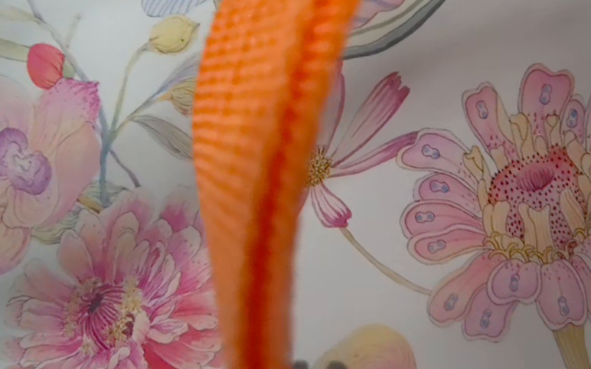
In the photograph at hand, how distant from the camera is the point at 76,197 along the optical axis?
0.249 m

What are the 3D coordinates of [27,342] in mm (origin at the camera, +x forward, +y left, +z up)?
(260, 123, -66)

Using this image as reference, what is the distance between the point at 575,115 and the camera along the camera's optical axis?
0.829 feet

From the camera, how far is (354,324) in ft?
0.876

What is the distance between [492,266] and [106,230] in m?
0.190

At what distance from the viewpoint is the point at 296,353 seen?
0.267 meters

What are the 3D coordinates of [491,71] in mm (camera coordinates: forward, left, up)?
(247, -98, 53)

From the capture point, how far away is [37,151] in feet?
0.805

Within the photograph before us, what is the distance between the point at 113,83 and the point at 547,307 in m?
0.241

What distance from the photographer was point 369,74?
0.802ft

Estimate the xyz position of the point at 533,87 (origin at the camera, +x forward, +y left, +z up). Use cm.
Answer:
(24.9, -12.0, 4.6)

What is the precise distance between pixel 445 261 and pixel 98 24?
7.84 inches

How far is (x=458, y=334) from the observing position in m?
0.271

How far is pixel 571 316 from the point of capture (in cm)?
27.3

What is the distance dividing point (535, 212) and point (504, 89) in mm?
61

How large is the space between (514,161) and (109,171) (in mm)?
197

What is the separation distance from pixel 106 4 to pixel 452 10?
16.5 centimetres

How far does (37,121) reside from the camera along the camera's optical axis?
0.797 feet
